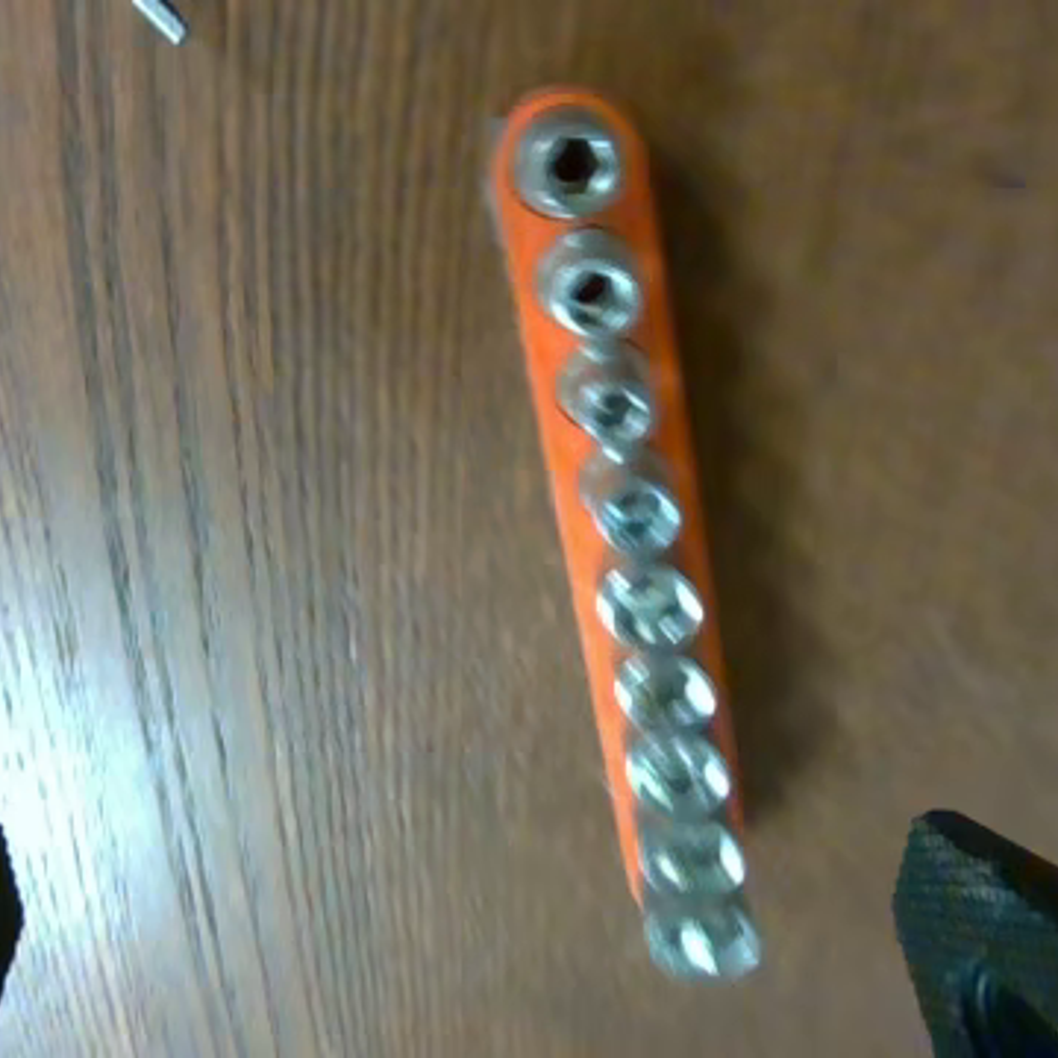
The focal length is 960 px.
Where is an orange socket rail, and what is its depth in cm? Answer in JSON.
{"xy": [568, 180], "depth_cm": 10.0}
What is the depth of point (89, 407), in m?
0.126
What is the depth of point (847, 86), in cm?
10.8
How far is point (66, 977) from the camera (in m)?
0.173
